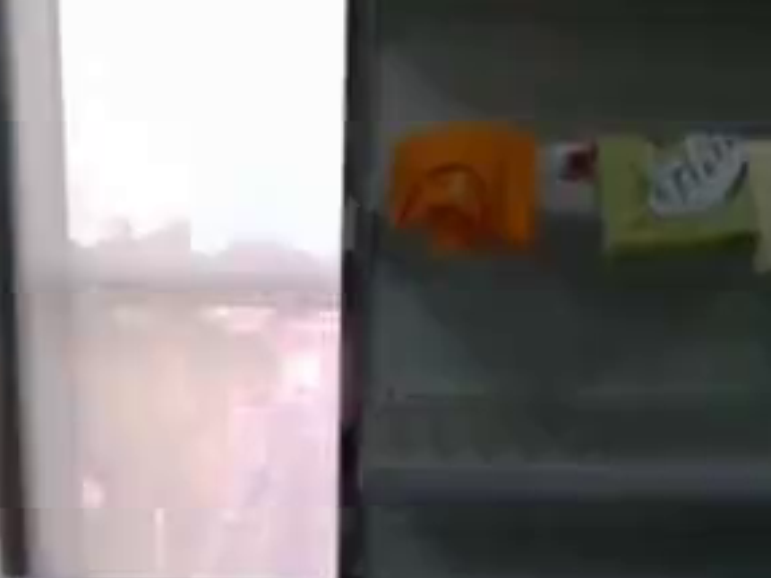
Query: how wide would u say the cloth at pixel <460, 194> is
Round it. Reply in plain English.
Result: The real-world width of the cloth at pixel <460, 194> is close to 18 cm.
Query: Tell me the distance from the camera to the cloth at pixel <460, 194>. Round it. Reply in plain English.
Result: The camera is separated from the cloth at pixel <460, 194> by 107 cm.
